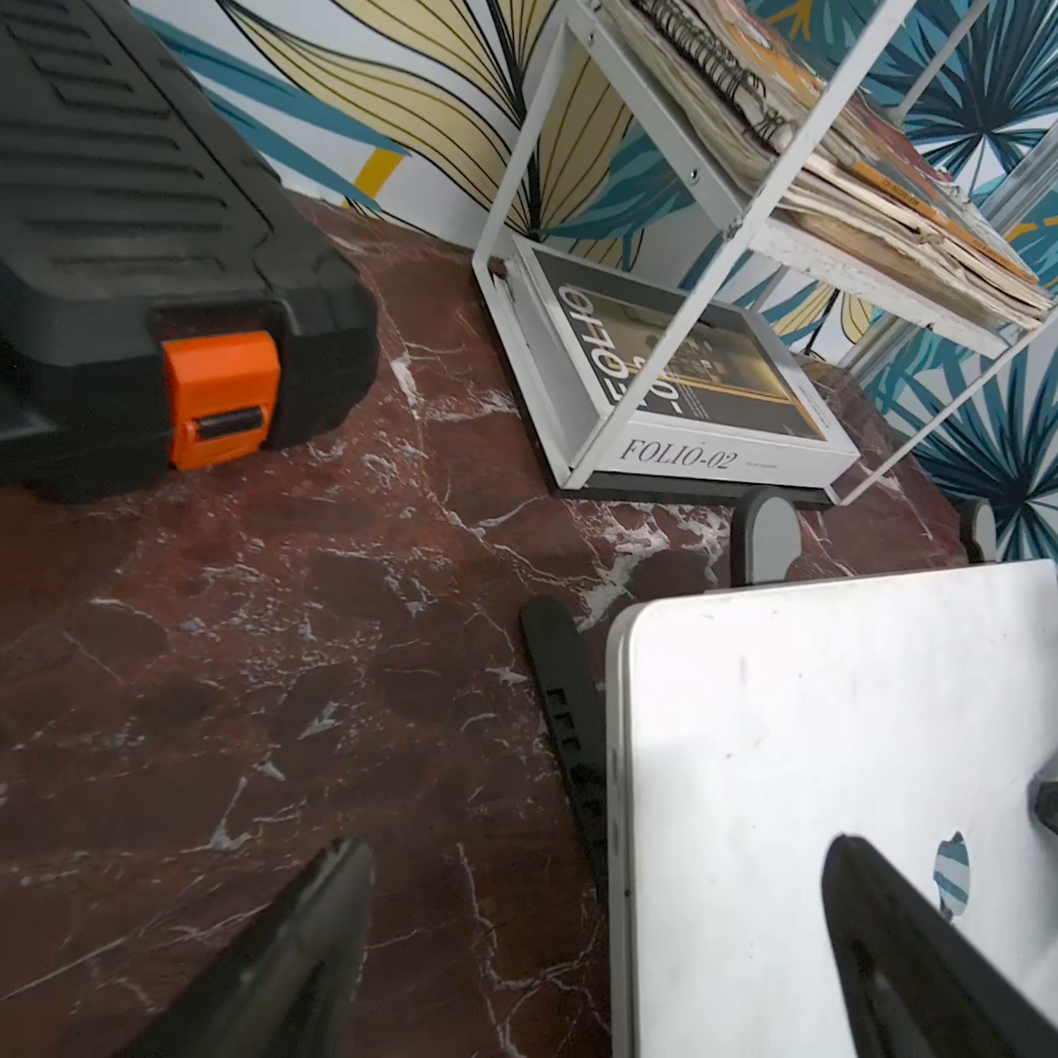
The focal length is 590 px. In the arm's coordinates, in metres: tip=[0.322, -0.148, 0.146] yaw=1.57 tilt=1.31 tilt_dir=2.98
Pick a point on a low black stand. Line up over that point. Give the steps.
Low black stand: pixel (563, 697)
Spot straight below the gripper: (364, 1003)
Gap right in the image ~ 0.058 m
Gap up in the image ~ 0.108 m
Image right, in the arm's axes = (cos(yaw), sin(yaw)) = (cos(1.57), sin(1.57)) = (0.001, 1.000)
Image up, in the arm's axes = (-sin(yaw), cos(yaw)) = (-1.000, 0.001)
Move = gap right * image right + gap up * image up = 0.058 * (0.001, 1.000) + 0.108 * (-1.000, 0.001) = (-0.108, 0.058) m
Goal = tip + move = (0.322, -0.148) + (-0.108, 0.058) = (0.214, -0.090) m
Distance to move = sqrt((-0.108)**2 + 0.058**2) = 0.123 m
Lined up before the move (within 0.02 m)? 0.123 >= 0.02, so no
